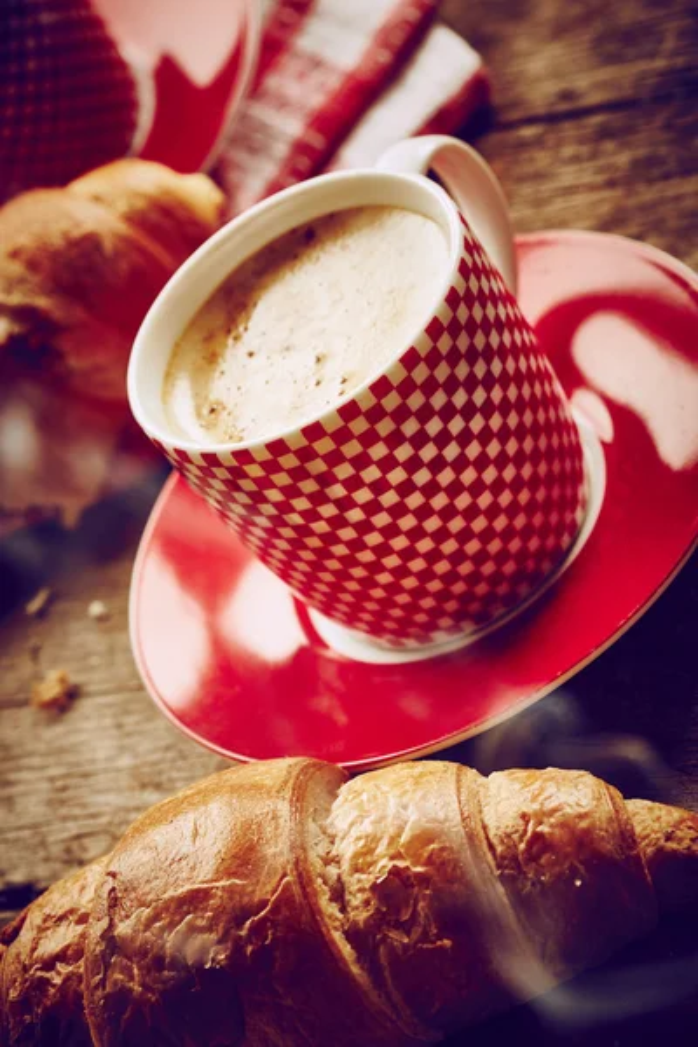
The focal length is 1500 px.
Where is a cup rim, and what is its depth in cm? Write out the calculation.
Pixel: (239, 231)
Opposite edges: (131, 412), (438, 185)
Apparent size = √((438 − 131)² + (412 − 185)²) = 382 px
Real size ≈ 8.3 cm
Depth = focal length × real size ÷ apparent size = 1500 × 8.3 ÷ 382 = 32.6 cm
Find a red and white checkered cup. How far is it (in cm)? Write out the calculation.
Pixel: (407, 440)
Opposite edges: (355, 173), (433, 650)
Apparent size = √((433 − 355)² + (650 − 173)²) = 483 px
Real size ≈ 9.7 cm
Depth = focal length × real size ÷ apparent size = 1500 × 9.7 ÷ 483 = 30.1 cm
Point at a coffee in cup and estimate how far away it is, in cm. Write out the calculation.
Pixel: (302, 325)
Opposite edges: (170, 423), (438, 227)
Apparent size = √((438 − 170)² + (423 − 227)²) = 332 px
Real size ≈ 7.1 cm
Depth = focal length × real size ÷ apparent size = 1500 × 7.1 ÷ 332 = 32.1 cm
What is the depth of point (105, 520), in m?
0.417
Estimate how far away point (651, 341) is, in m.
0.332
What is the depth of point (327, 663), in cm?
33.3
